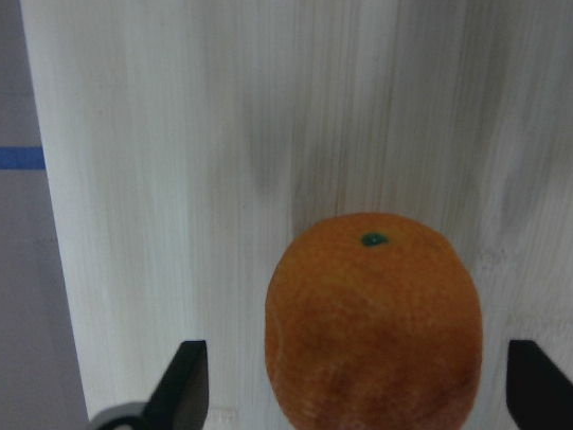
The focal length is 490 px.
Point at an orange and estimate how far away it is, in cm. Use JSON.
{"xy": [373, 324], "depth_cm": 13.3}
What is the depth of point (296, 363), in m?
0.138
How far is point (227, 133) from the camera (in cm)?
18.1
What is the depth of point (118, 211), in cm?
19.3
